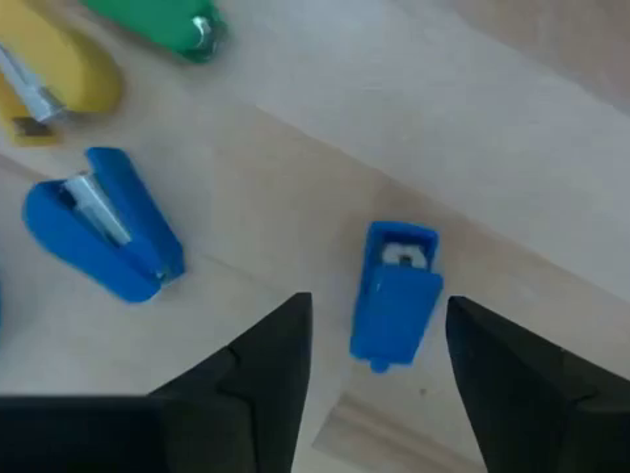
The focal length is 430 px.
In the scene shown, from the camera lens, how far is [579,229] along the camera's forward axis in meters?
0.11

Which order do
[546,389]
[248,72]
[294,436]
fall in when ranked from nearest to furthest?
[546,389] < [294,436] < [248,72]

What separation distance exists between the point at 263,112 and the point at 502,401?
88 millimetres

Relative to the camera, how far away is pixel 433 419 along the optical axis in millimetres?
131

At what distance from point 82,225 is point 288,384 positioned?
0.07m

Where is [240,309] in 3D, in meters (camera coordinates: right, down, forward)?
(-0.022, 0.022, 0.128)

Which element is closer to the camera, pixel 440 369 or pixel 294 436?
pixel 294 436

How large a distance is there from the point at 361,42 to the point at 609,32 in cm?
6.3

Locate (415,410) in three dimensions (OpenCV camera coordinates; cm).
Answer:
(3.2, 5.5, 13.1)

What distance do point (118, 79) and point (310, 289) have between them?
0.08 meters

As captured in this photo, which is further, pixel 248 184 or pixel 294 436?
pixel 248 184

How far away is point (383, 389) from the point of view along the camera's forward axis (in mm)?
130

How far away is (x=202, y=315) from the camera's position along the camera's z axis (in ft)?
0.42

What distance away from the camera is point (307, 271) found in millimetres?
124

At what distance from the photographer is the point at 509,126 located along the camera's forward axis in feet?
0.36

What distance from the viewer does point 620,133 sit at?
10.8 cm

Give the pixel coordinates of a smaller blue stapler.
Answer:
[395,292]

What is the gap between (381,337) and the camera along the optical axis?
10.3 cm
